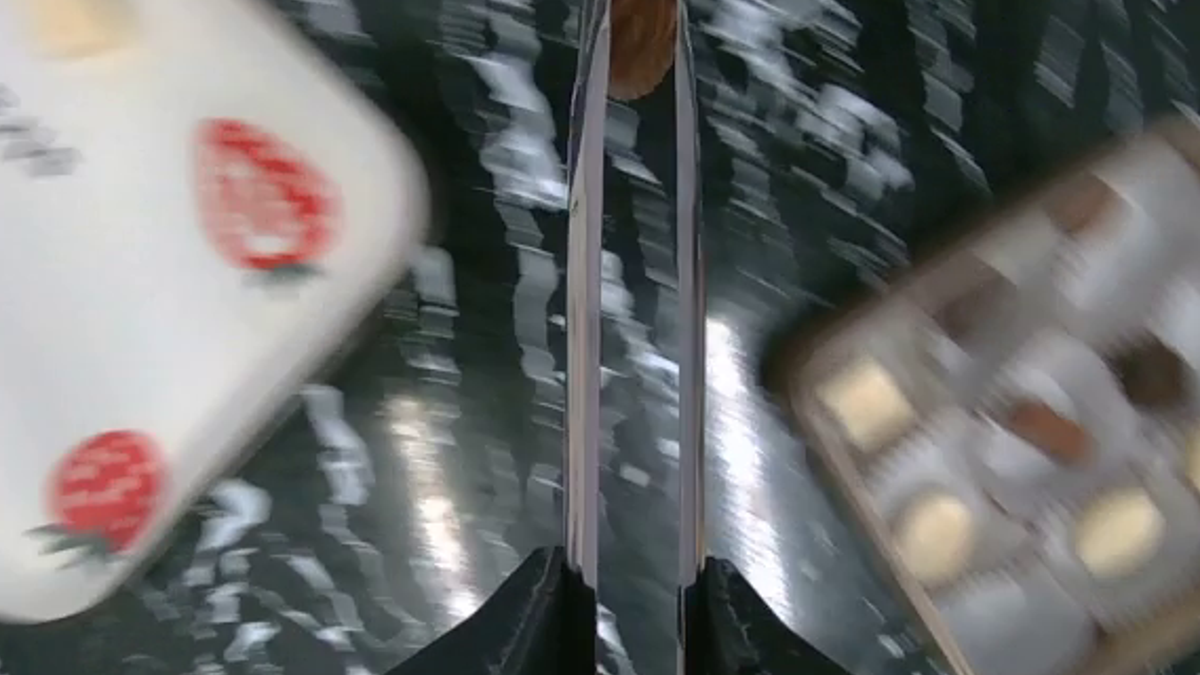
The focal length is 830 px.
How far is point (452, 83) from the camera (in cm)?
32.0
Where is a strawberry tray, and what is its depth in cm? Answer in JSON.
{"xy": [197, 209], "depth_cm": 31.7}
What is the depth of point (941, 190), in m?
0.345
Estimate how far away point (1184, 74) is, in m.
0.344
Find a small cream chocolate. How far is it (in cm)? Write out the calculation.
Pixel: (933, 532)
Endpoints: (923, 495), (951, 579)
Size in pixels = sqrt((951 - 923)^2 + (579 - 495)^2) = 89 px
Real size: about 4.0 cm
Distance from the camera = focal length * real size / size in pixels = 830 * 4.0 / 89 = 37.3 cm
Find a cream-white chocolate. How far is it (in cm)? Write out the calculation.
Pixel: (1120, 528)
Endpoints: (1083, 560), (1155, 505)
Size in pixels = sqrt((1155 - 1083)^2 + (560 - 505)^2) = 91 px
Real size: about 3.9 cm
Distance from the camera = focal length * real size / size in pixels = 830 * 3.9 / 91 = 35.6 cm
